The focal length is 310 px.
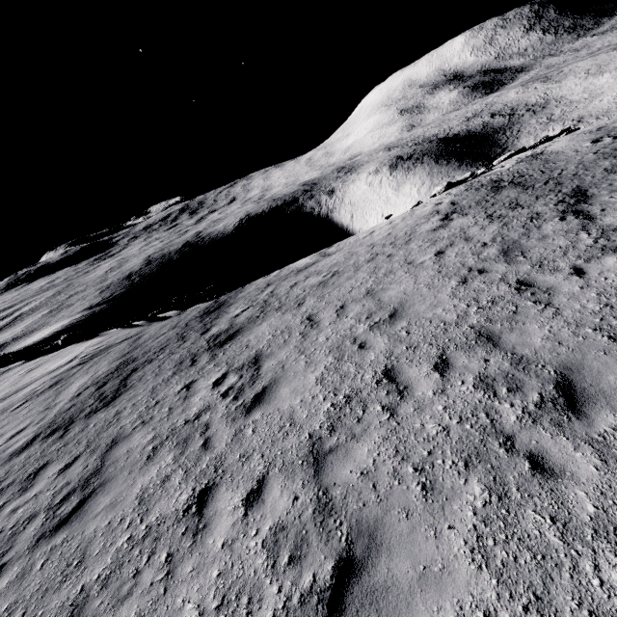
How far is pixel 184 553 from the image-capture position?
4.62m

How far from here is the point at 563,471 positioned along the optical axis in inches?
148

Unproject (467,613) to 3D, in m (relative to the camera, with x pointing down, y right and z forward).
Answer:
(3.00, 1.56, 3.03)

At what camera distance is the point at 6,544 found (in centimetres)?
613

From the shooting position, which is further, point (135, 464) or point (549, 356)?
point (135, 464)

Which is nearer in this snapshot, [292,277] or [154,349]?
[154,349]

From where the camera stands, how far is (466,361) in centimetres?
590

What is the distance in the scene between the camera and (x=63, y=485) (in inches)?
279

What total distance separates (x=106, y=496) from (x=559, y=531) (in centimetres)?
754

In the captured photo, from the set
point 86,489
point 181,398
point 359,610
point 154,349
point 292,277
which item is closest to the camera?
point 359,610

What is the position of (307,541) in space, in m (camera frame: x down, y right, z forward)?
(3.13, -0.02, 4.14)

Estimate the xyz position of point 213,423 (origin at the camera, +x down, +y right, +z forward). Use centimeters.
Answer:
(263, -217, 705)

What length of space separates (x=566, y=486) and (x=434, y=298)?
5195 mm

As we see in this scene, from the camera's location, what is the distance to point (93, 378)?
12.4 m

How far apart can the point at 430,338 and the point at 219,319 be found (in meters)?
8.94

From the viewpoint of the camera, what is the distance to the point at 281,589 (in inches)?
149

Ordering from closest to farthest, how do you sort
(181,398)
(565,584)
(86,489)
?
(565,584)
(86,489)
(181,398)

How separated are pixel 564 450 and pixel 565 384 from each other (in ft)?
4.02

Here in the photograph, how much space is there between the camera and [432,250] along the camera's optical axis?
11117 millimetres

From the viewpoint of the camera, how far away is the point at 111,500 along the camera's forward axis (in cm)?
611

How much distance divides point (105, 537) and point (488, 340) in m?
7.92

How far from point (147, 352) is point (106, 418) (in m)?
3.95

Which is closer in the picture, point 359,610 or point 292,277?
point 359,610
